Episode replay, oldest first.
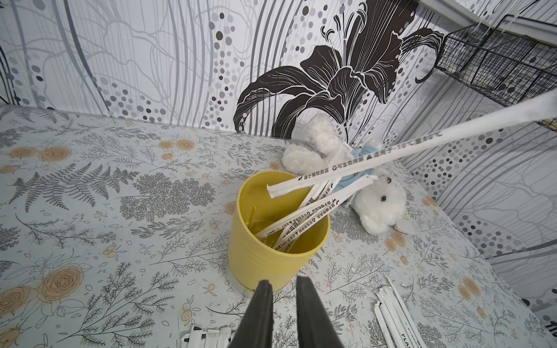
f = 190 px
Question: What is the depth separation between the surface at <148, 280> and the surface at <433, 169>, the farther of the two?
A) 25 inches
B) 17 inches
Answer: B

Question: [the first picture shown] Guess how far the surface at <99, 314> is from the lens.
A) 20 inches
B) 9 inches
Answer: B

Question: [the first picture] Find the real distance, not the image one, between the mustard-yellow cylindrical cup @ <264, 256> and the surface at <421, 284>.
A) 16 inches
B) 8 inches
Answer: A

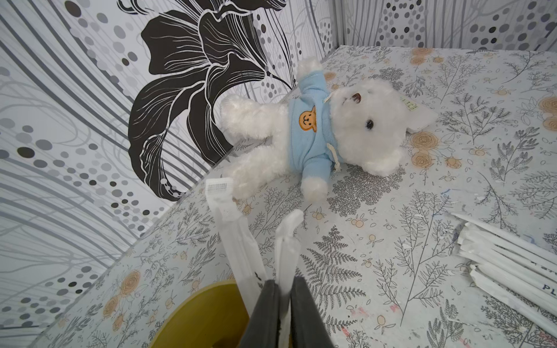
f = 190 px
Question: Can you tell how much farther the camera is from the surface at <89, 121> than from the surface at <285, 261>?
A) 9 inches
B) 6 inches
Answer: A

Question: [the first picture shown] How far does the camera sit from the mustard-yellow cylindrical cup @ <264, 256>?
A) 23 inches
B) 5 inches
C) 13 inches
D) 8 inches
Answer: D

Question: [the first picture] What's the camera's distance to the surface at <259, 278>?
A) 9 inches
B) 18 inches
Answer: A

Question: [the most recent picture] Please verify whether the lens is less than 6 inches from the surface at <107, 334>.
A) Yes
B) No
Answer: B

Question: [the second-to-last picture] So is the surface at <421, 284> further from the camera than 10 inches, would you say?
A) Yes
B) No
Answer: A

